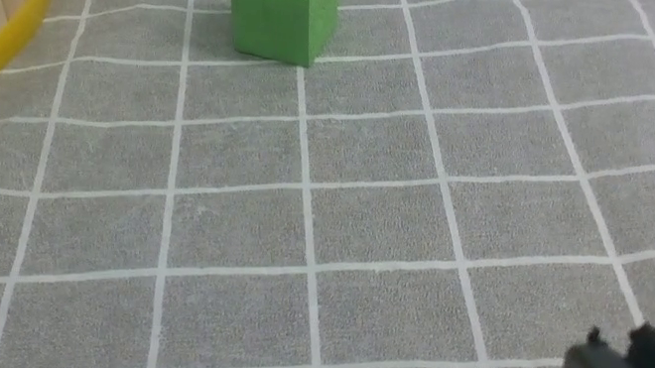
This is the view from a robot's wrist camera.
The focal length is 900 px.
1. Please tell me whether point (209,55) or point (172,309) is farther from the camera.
The farther one is point (209,55).
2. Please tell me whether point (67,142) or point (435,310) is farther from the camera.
The farther one is point (67,142).
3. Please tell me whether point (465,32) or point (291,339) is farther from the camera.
The farther one is point (465,32).
